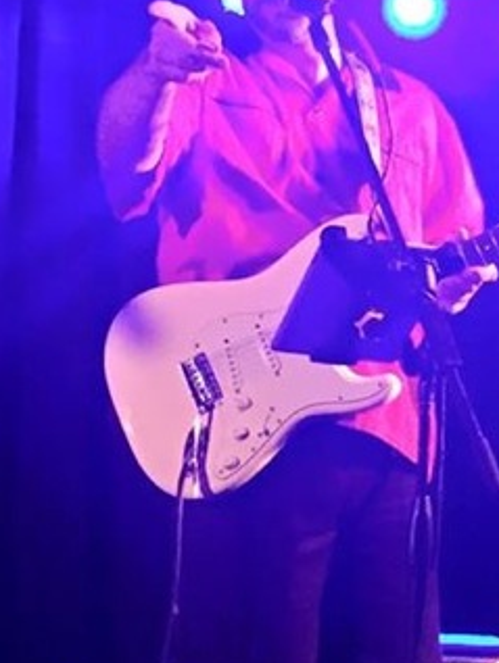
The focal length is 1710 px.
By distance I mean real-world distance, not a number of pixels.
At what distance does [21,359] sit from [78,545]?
0.64 m

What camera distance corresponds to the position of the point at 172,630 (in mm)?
2730

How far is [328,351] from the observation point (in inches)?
102

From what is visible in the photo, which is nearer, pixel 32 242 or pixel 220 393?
pixel 220 393

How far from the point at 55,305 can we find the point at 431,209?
9.10 feet

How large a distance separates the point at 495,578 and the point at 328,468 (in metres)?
3.29

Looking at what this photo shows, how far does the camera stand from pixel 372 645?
2719 mm

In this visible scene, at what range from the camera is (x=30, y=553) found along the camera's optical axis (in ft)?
18.4

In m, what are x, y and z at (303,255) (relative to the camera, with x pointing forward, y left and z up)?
(2.70, -0.09, 0.12)

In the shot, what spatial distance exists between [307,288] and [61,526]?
3136 mm

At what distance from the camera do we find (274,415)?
2708 millimetres

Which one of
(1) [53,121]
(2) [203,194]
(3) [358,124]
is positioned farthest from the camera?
(1) [53,121]

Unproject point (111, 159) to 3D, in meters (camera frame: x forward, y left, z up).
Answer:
(2.72, 0.22, 0.27)

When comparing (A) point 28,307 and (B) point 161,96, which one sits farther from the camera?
(A) point 28,307

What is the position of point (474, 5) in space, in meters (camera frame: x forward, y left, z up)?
(4.89, -0.64, 0.93)

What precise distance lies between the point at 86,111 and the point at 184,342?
291cm

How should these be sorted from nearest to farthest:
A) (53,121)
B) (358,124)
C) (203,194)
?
1. (358,124)
2. (203,194)
3. (53,121)

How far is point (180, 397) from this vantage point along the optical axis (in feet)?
9.03

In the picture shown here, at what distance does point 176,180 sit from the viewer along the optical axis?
2800mm

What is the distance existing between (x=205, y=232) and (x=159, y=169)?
0.43 ft

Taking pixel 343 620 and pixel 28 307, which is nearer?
pixel 343 620

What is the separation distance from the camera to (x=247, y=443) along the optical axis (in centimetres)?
271

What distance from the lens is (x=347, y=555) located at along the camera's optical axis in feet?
9.09
